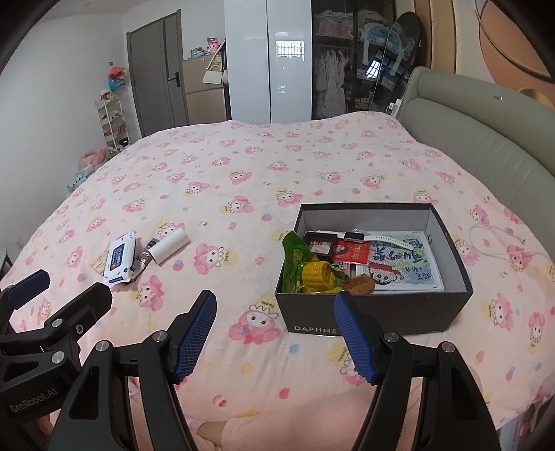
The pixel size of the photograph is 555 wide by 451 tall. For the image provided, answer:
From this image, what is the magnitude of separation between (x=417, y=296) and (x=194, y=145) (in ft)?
3.58

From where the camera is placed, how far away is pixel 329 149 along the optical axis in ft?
2.96

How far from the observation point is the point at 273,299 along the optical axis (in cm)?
37.7

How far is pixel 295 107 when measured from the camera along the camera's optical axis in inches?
66.76

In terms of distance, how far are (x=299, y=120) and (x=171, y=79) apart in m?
1.73

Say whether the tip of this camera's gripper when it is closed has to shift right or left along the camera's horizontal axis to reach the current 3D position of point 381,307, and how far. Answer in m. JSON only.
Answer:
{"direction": "right", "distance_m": 0.143}

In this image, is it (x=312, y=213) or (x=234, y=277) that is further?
(x=312, y=213)

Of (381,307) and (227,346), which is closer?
(381,307)

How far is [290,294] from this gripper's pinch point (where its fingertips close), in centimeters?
15.5

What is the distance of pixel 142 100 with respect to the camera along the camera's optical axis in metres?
2.03

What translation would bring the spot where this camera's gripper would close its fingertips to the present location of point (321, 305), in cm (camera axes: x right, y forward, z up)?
(6.3, 15.1, -5.8)

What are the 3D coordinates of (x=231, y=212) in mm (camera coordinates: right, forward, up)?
(-118, 568, 68)

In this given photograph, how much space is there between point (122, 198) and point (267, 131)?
791mm

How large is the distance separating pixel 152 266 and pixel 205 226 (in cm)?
17.0

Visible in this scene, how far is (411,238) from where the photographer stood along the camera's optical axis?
39.4cm

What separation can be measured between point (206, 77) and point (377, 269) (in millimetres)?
2141

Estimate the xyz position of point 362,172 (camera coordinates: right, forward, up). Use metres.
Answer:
(0.307, 0.685, 0.228)

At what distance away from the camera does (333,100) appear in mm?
1623

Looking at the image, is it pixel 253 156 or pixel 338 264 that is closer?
pixel 338 264

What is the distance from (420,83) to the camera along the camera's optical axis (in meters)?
0.82

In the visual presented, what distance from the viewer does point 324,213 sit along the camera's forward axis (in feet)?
1.48

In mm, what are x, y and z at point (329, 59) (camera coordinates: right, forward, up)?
(490, 1377, 1593)

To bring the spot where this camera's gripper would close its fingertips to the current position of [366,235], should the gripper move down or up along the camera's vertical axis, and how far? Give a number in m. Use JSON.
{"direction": "up", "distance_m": 0.041}

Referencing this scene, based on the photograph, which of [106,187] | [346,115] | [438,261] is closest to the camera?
[438,261]

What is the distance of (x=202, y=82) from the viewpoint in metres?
1.60

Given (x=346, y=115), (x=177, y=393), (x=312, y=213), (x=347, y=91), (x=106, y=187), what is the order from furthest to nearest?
(x=347, y=91) > (x=346, y=115) > (x=106, y=187) > (x=312, y=213) > (x=177, y=393)

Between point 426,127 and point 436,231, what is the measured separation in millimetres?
840
